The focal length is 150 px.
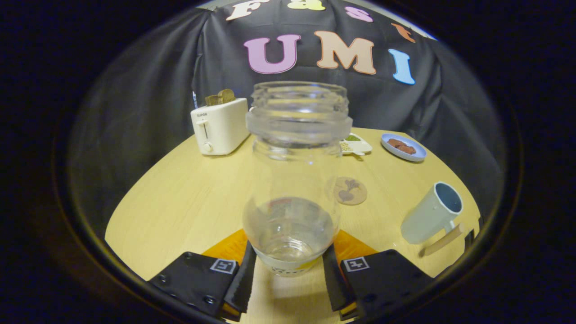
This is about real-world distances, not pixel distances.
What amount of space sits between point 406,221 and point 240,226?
28.3 centimetres

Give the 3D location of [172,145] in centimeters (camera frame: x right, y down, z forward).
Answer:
(-65.6, -14.0, 60.3)

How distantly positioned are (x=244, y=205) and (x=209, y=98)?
375 mm

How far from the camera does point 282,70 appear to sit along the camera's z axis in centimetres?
59.5

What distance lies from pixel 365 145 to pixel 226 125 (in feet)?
1.404

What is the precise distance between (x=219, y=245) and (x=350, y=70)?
35.12 inches

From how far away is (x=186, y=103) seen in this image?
0.585m

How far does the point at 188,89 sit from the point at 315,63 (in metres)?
0.702

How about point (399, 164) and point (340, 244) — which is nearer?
point (340, 244)

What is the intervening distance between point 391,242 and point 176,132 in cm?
97.2

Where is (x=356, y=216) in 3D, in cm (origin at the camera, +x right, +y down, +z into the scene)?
(11.4, 9.8, 23.0)

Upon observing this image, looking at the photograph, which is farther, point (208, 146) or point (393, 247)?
point (208, 146)

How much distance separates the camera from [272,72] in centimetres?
59.9

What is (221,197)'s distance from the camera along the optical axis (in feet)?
0.857

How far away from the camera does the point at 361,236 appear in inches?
7.54

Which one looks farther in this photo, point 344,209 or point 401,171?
point 401,171

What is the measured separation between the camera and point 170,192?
26.0 centimetres

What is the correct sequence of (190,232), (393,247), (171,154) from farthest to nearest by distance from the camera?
(171,154) → (190,232) → (393,247)

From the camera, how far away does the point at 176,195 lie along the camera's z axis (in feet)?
0.833

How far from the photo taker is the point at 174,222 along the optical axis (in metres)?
0.191

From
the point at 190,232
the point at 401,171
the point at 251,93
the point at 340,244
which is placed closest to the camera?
the point at 340,244

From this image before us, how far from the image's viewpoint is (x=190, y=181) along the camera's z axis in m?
0.299

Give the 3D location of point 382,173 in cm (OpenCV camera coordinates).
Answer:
(23.7, 1.7, 33.4)
